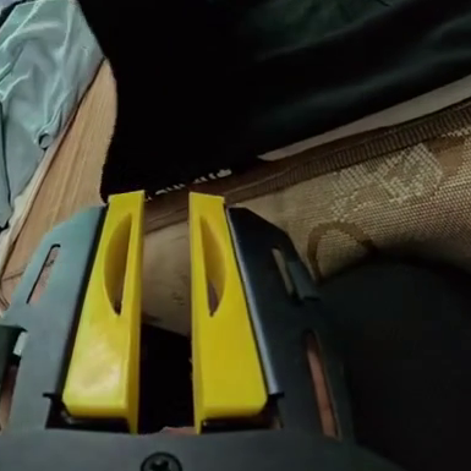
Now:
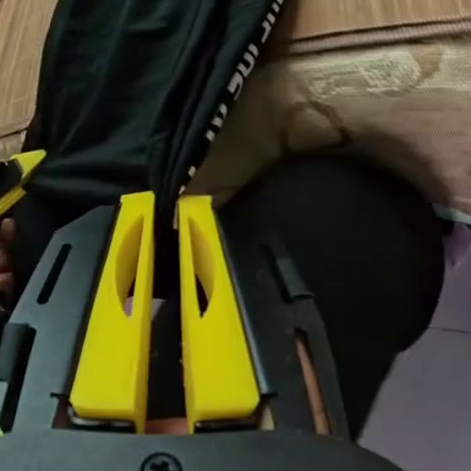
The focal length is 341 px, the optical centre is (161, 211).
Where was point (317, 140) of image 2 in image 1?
[344, 259]
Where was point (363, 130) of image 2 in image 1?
[395, 241]
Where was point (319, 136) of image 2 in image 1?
[346, 255]
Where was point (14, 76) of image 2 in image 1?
[74, 205]
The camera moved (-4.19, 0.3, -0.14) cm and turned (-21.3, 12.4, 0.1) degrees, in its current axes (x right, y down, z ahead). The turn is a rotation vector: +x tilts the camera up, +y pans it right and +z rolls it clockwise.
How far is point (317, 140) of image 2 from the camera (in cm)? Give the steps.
In image 1: (344, 259)
Lens distortion: too large to triangulate
Depth ≈ 26.3 cm
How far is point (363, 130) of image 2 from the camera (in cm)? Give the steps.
In image 1: (395, 241)
Lens distortion: too large to triangulate
Depth ≈ 23.2 cm
